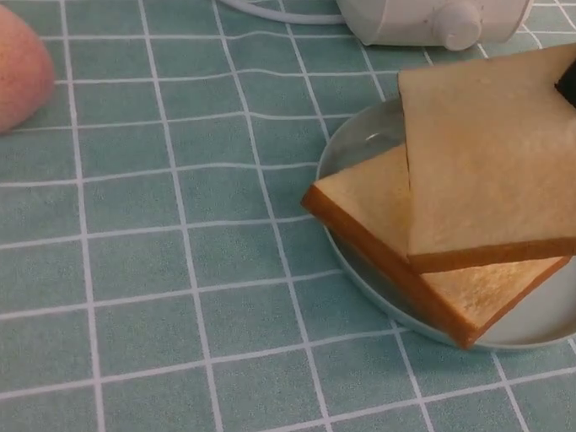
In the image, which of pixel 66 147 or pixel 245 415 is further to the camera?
pixel 66 147

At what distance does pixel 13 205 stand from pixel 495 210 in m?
0.231

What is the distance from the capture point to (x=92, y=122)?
16.95 inches

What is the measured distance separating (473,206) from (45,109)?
0.236 metres

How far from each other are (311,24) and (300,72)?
0.174 feet

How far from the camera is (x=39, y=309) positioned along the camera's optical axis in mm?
356

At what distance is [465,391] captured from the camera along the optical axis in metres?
0.370

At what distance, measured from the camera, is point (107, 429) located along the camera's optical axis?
327 millimetres

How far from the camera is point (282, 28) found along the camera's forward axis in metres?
0.517

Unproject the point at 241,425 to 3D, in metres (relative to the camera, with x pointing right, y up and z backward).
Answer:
(-0.020, -0.091, -0.339)

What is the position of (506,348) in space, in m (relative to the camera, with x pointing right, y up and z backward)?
(0.112, -0.069, -0.383)

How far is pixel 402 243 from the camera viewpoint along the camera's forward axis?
36.9 cm

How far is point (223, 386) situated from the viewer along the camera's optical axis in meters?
0.348

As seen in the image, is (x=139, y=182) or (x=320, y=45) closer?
(x=139, y=182)

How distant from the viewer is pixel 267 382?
35.3cm

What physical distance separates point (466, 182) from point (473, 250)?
0.119 ft

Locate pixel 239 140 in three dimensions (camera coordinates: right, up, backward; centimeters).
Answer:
(-2.7, 4.3, -44.3)

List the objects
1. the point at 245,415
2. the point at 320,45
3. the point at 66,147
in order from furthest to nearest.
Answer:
1. the point at 320,45
2. the point at 66,147
3. the point at 245,415

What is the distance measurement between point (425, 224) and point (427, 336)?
6.0 cm

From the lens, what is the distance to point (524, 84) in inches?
14.84

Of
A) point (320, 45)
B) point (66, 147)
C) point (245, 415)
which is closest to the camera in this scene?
point (245, 415)

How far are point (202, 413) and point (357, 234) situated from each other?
0.110 meters

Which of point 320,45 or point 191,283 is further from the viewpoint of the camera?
point 320,45
